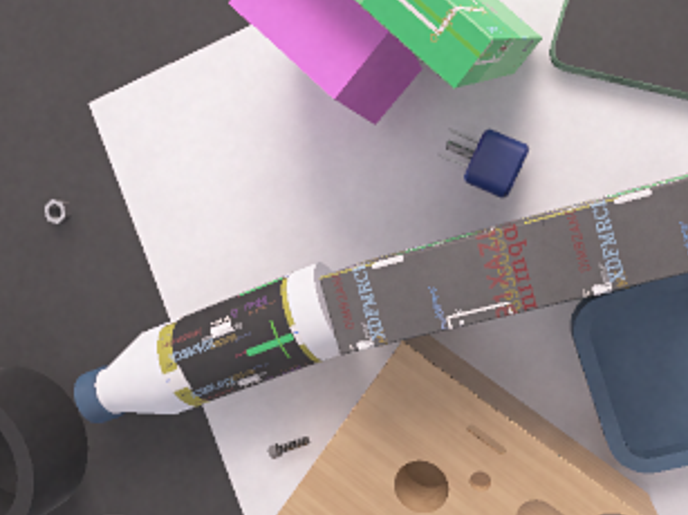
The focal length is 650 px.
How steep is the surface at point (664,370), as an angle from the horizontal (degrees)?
0°.

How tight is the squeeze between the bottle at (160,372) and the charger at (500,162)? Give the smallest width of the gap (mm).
81 mm.

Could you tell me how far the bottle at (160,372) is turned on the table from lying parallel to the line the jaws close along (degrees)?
22°.

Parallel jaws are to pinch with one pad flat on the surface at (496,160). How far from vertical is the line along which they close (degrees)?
0°.

